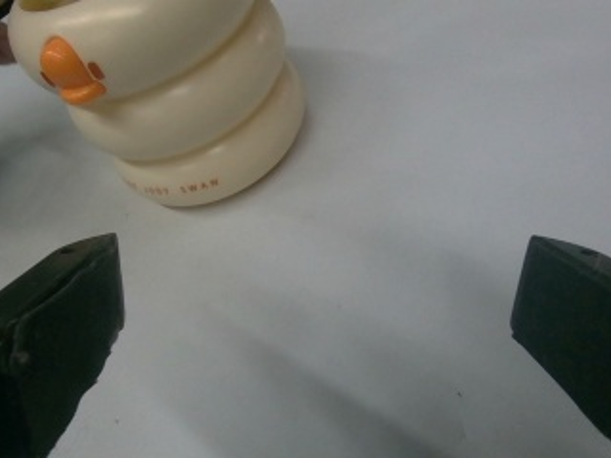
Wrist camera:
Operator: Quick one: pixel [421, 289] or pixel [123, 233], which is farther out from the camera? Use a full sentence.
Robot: Of pixel [123, 233] and pixel [421, 289], the one sitting further away is pixel [123, 233].
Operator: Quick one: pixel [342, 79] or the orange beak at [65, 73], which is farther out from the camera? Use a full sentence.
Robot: Of the orange beak at [65, 73] and pixel [342, 79], the one sitting further away is pixel [342, 79].
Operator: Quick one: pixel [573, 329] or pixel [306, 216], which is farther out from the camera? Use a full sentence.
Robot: Of pixel [306, 216] and pixel [573, 329], the one sitting further away is pixel [306, 216].
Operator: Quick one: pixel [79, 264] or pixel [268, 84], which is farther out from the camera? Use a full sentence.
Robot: Of pixel [268, 84] and pixel [79, 264], the one sitting further away is pixel [268, 84].
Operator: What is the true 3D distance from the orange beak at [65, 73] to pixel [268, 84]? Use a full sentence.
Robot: Taking depth into account, the orange beak at [65, 73] and pixel [268, 84] are 7.5 cm apart.
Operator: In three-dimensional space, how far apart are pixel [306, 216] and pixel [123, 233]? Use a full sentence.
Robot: The Euclidean distance from pixel [306, 216] to pixel [123, 233] measures 9.6 cm.
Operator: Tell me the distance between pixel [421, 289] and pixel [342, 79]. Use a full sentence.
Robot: In the real scene, pixel [421, 289] and pixel [342, 79] are separated by 13.1 cm, point to point.
